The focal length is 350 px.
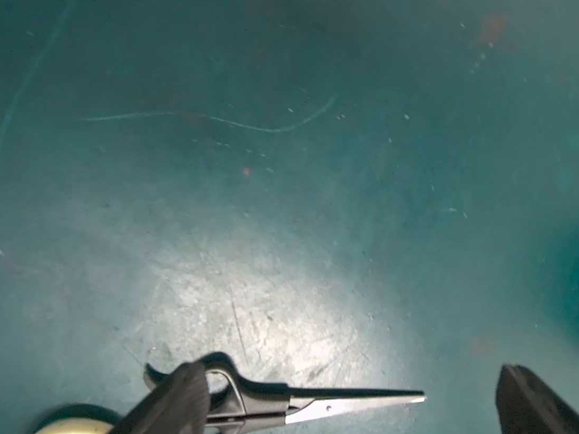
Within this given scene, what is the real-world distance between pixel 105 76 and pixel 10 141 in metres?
0.043

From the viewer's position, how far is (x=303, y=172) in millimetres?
179

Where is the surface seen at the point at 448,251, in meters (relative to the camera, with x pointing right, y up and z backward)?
(0.097, -0.020, -0.204)

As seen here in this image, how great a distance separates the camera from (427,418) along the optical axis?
0.234 m

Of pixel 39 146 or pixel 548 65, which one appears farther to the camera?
pixel 548 65

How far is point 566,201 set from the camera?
0.209 meters

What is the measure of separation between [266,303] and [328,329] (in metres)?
0.039

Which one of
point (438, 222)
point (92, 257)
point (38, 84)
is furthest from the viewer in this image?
point (438, 222)

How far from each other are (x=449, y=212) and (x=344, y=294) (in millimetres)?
76

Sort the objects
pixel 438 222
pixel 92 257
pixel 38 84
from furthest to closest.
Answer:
pixel 438 222
pixel 92 257
pixel 38 84

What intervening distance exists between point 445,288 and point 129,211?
176 mm

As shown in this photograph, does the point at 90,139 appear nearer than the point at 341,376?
Yes

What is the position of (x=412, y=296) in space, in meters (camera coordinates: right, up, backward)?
(0.075, -0.045, -0.208)

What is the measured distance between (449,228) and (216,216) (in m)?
0.131

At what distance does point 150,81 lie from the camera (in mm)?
160

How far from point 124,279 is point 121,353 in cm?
3.5

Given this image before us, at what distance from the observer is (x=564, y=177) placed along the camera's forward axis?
0.204 meters

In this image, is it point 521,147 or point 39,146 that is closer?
point 39,146

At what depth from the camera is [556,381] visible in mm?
248

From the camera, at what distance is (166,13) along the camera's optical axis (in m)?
0.154

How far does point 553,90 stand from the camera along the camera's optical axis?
0.187 meters

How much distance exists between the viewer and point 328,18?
161 millimetres

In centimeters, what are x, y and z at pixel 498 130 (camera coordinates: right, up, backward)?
(12.3, 4.7, -18.8)
